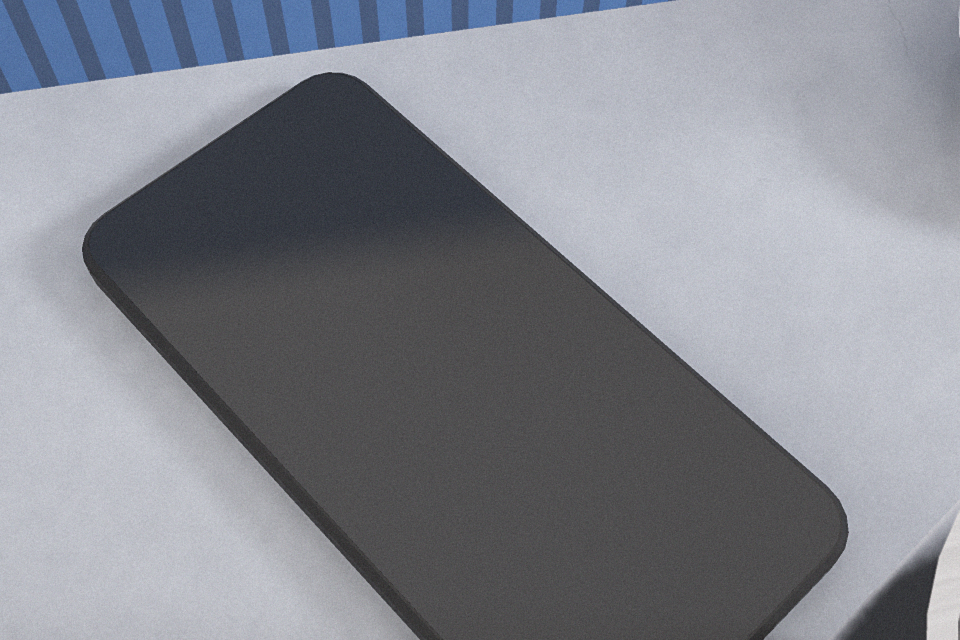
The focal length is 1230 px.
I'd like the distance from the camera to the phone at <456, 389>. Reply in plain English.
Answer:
Its depth is about 24 centimetres.
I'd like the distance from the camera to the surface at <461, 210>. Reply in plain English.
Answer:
Its depth is about 26 centimetres.
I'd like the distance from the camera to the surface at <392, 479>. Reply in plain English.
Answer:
Its depth is about 23 centimetres.
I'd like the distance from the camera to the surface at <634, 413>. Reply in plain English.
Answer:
Its depth is about 24 centimetres.
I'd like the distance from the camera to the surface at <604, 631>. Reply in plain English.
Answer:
Its depth is about 22 centimetres.
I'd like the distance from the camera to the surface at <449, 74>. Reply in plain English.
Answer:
Its depth is about 29 centimetres.
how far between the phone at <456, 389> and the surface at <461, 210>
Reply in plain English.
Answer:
That's roughly 4 centimetres.
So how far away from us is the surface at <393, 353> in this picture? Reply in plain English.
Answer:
It's 25 centimetres away.
